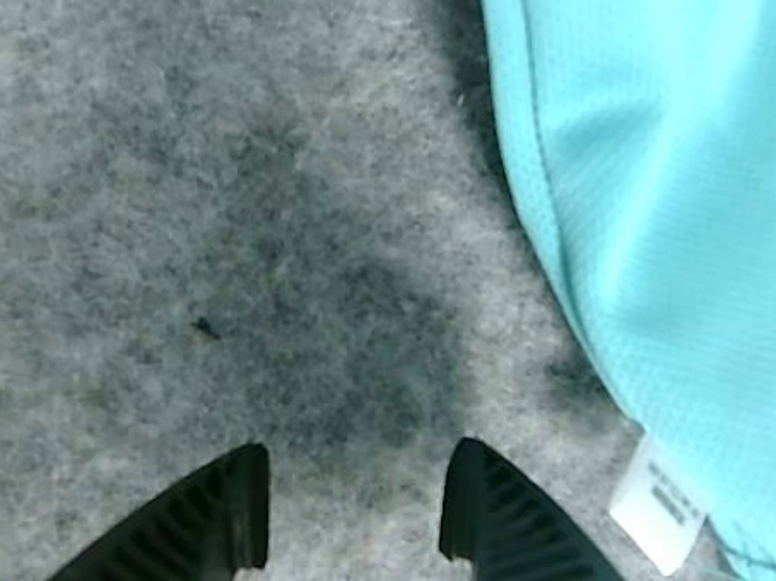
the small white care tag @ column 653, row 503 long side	1.7 cm
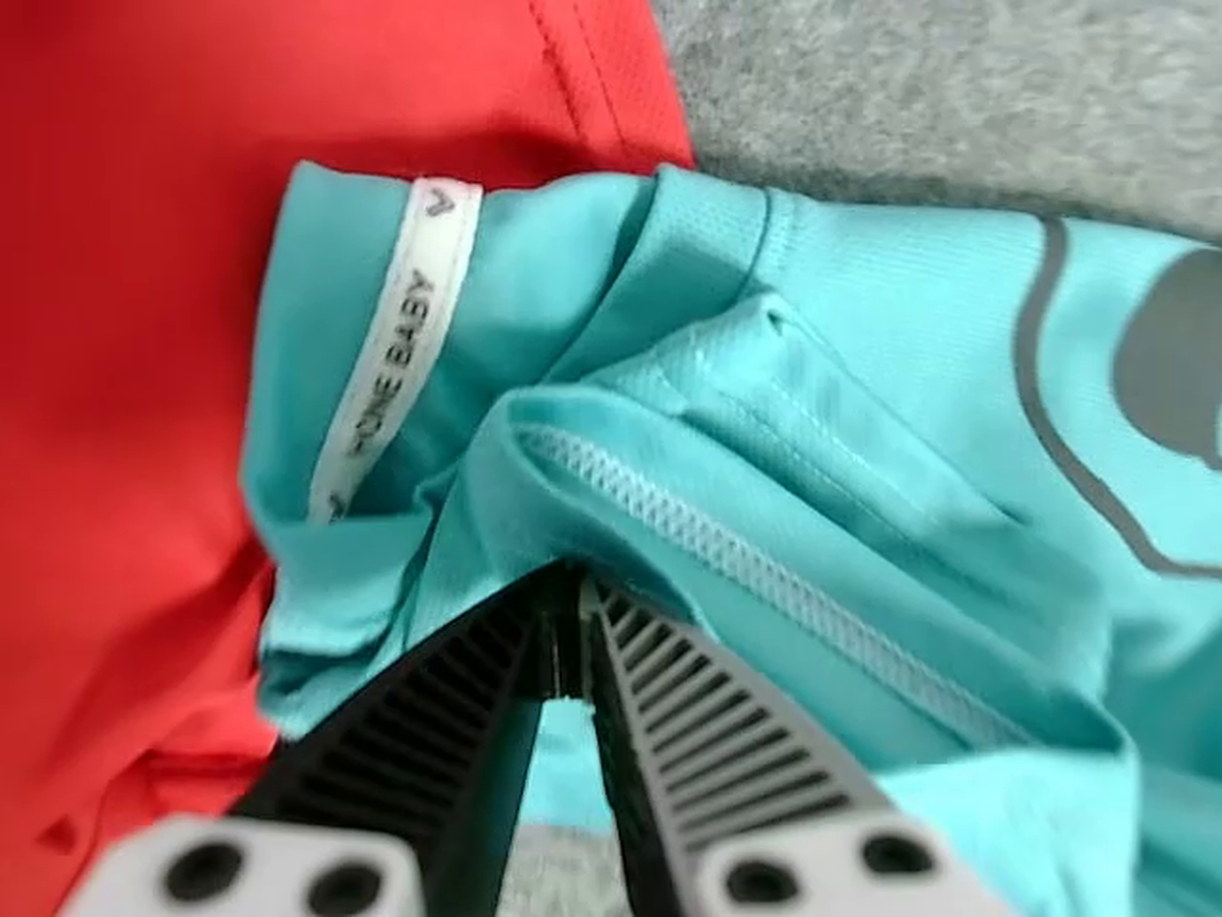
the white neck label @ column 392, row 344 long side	5.6 cm
